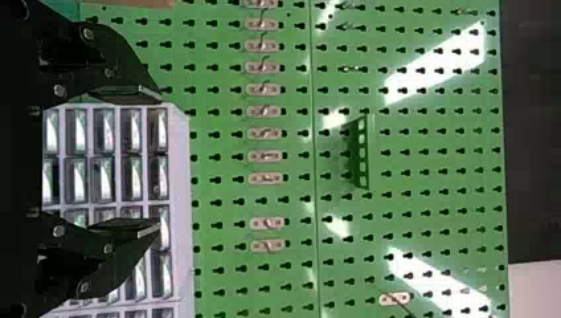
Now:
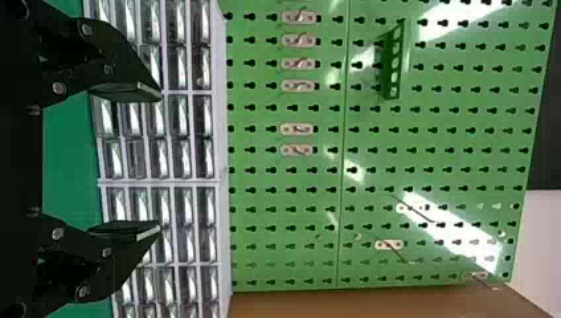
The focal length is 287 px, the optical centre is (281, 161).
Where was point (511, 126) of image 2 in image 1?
[482, 205]
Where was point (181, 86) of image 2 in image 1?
[136, 198]
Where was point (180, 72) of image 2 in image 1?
[134, 183]
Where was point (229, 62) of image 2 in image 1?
[193, 158]
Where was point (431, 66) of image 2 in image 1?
[398, 152]
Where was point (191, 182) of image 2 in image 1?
[145, 303]
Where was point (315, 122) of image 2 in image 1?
[286, 214]
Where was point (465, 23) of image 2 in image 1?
[423, 110]
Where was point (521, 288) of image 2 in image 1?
out of view
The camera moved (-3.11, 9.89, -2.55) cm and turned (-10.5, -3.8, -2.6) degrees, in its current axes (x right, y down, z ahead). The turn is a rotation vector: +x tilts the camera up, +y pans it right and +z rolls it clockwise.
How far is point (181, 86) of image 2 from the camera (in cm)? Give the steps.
In image 1: (136, 198)
Lens distortion: small
With the camera's turn undone = (136, 198) rotated by (10.5, 3.8, 2.6) degrees = (159, 139)
Disparity in y = 139 − 86 = 53 px
Pixels from centre = 139 − 161 = -22 px
Depth = (focal length × move down − pixels from centre × move ahead) / disparity = (287 × 9.89 − (-22) × (-2.55)) / 53 = (2838.43 − 56.1) / 53 = 2782.33 / 53 = 52.5 cm
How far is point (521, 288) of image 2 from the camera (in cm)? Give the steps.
In image 1: out of view, so can't triangulate
Estimated depth ≈ 97.0 cm
